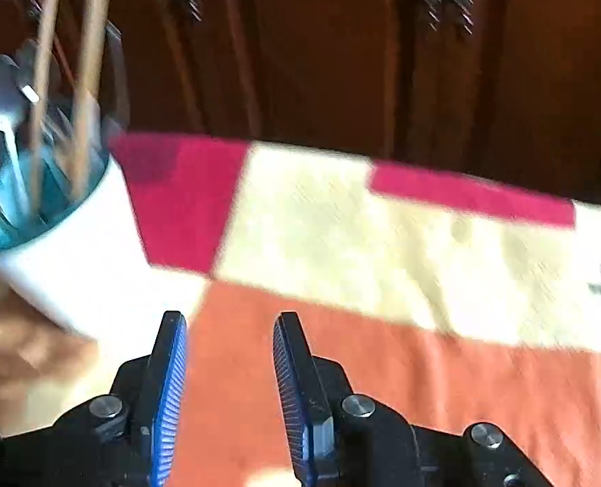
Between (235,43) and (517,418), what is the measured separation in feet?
2.253

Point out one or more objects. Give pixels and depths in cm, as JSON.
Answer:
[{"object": "patchwork blanket", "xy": [425, 252], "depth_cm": 28.5}]

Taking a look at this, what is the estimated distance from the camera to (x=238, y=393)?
10.11 inches

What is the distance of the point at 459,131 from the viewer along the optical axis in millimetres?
680

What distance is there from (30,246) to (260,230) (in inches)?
6.45

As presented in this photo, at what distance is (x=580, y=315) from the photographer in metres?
0.250

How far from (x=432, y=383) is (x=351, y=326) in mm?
67

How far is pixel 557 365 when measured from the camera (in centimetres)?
24.4

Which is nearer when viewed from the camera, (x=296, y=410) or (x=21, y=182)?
(x=296, y=410)

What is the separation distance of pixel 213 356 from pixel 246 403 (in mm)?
41

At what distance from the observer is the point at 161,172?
1.112 feet

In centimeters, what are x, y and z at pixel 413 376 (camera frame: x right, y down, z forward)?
(7.4, 8.4, 25.6)

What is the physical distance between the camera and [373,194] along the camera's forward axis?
0.977 ft

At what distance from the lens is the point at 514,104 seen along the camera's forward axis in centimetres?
60.3

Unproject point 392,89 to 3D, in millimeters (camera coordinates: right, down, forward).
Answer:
(158, -249, 662)

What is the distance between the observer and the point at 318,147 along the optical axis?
80.6 cm

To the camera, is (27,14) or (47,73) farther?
(27,14)

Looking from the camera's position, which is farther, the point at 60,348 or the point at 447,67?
the point at 447,67
